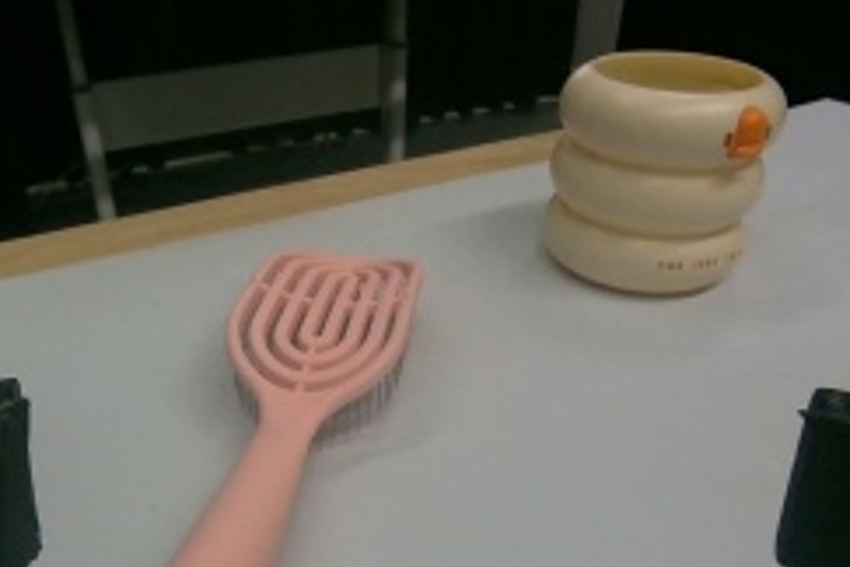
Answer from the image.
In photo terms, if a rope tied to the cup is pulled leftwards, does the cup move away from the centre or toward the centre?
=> Toward the centre
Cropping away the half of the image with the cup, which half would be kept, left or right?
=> Left
